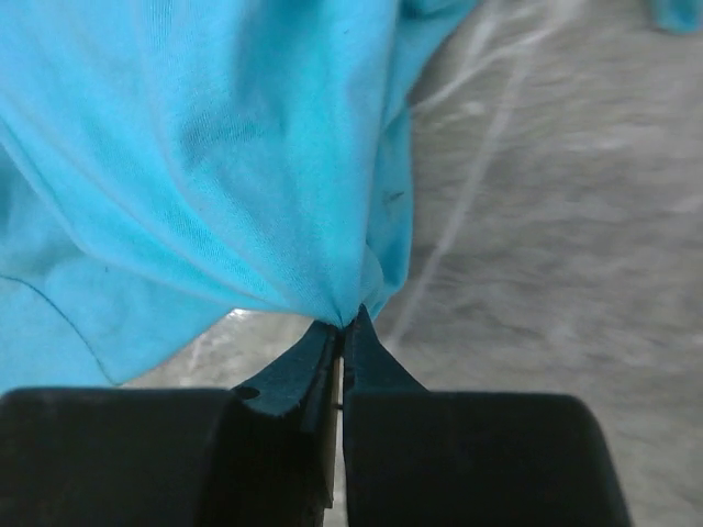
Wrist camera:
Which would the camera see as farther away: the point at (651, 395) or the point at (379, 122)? The point at (651, 395).
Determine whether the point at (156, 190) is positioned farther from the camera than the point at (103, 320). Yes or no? No.
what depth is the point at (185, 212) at Approximately 5.6 inches.
